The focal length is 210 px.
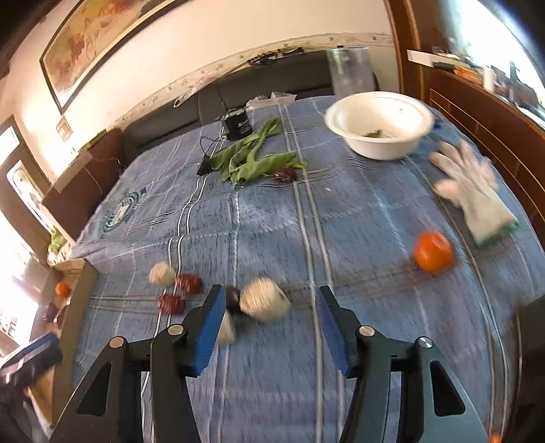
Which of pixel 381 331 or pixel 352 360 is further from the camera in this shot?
pixel 381 331

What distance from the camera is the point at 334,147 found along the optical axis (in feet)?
0.917

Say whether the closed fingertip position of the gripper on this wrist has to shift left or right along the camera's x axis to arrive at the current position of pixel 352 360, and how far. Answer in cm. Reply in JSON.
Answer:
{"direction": "right", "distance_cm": 2.9}

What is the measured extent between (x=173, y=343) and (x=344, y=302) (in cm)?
12.5

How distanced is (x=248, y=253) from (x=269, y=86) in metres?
1.155

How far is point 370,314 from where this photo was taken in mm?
135

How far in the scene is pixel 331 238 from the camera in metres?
0.186

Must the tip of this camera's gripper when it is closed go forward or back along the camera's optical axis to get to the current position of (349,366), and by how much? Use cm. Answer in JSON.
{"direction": "back", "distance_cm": 6.9}

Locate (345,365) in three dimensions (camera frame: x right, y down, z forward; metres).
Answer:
(0.028, 0.047, 0.062)

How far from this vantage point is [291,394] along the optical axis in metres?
0.115

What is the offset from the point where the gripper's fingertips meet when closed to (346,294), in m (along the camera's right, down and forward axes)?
(0.059, 0.009, 0.021)

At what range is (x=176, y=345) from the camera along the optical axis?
0.214 ft

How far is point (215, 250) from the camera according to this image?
217 millimetres

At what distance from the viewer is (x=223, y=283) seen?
192 millimetres

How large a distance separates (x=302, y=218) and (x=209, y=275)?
0.110 m

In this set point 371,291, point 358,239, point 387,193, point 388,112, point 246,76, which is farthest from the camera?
point 246,76

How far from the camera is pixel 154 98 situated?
121.4 centimetres

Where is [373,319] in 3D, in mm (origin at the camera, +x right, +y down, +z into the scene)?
(76, 61, 132)

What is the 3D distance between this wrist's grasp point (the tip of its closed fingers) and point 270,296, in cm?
1.9

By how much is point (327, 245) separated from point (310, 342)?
0.283 ft

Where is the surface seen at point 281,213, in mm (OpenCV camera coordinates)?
(14, -23, 223)

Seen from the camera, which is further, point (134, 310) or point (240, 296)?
point (134, 310)

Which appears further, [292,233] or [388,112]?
[388,112]

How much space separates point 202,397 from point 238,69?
4.932ft

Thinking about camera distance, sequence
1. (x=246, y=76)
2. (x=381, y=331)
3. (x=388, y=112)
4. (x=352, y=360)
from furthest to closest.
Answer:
(x=246, y=76) → (x=388, y=112) → (x=381, y=331) → (x=352, y=360)

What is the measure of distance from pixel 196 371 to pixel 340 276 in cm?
13.2

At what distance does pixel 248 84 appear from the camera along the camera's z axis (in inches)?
38.63
